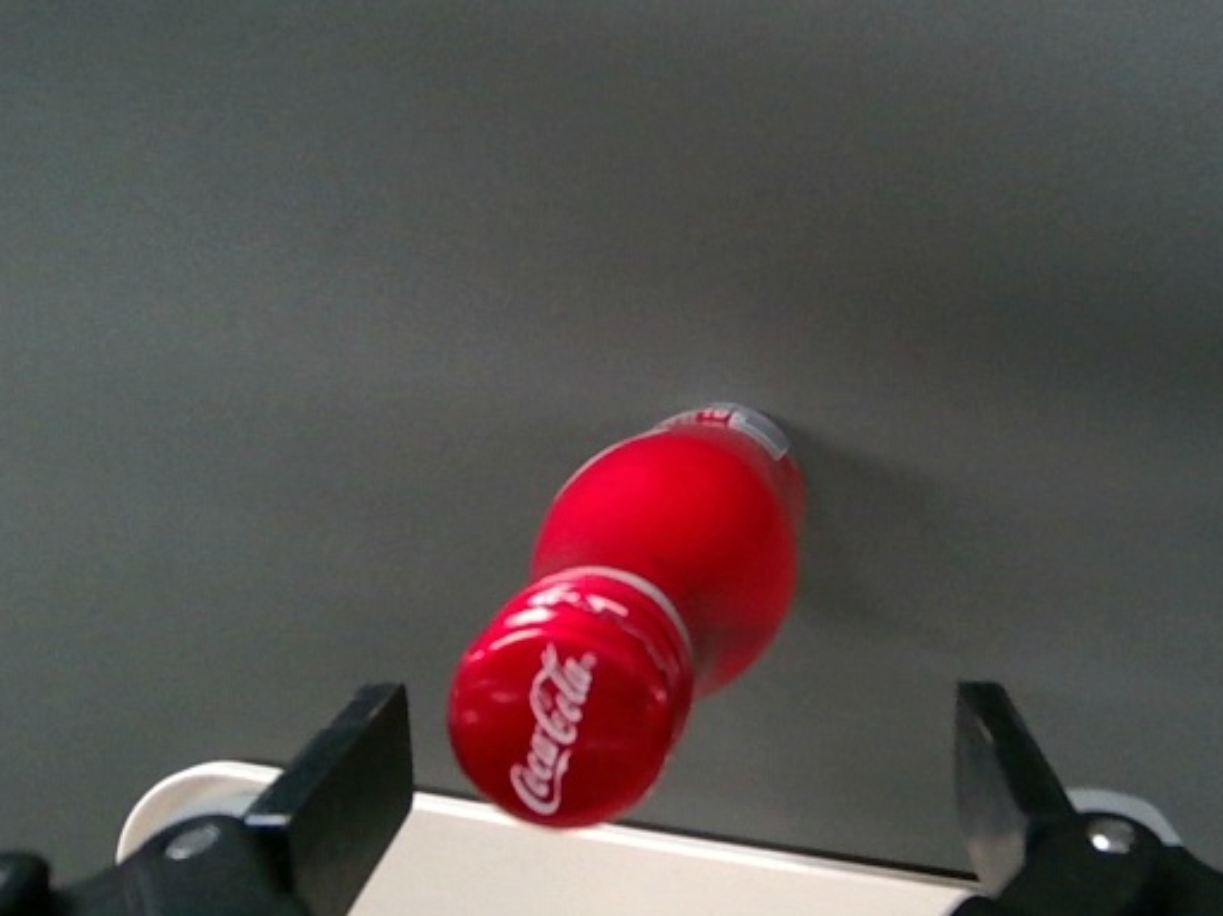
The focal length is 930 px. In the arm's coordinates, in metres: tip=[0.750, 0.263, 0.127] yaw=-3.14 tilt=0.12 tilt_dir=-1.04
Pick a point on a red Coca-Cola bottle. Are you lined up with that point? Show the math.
Red Coca-Cola bottle: pixel (672, 598)
Where the gripper would land: (672, 699)
Error right in the picture ≈ 0.004 m
Error up in the picture ≈ 0.024 m
Picture right, in the arm's axes = (cos(yaw), sin(yaw)) = (cos(-3.14), sin(-3.14)) = (-1.000, -0.002)
Picture up, in the arm's axes = (-sin(yaw), cos(yaw)) = (0.002, -1.000)
Move = error right * picture right + error up * picture up = 0.004 * (-1.000, -0.002) + 0.024 * (0.002, -1.000) = (-0.004, -0.024) m
Target = tip + move = (0.750, 0.263) + (-0.004, -0.024) = (0.746, 0.239) m
Distance to move = sqrt((-0.004)^2 + (-0.024)^2) = 0.024 m
Lined up (within 0.02 m)? 0.024 >= 0.02, so no
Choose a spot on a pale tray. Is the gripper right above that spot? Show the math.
Pale tray: pixel (672, 886)
Where the gripper would land: (672, 699)
Error right in the picture ≈ -0.021 m
Error up in the picture ≈ -0.113 m
Picture right, in the arm's axes = (cos(yaw), sin(yaw)) = (cos(-3.14), sin(-3.14)) = (-1.000, -0.002)
Picture up, in the arm's axes = (-sin(yaw), cos(yaw)) = (0.002, -1.000)
Move = error right * picture right + error up * picture up = -0.021 * (-1.000, -0.002) + (-0.113) * (0.002, -1.000) = (0.021, 0.113) m
Target = tip + move = (0.750, 0.263) + (0.021, 0.113) = (0.771, 0.376) m
Distance to move = sqrt(0.021^2 + 0.113^2) = 0.115 m
Lined up (within 0.02 m)? 0.115 >= 0.02, so no
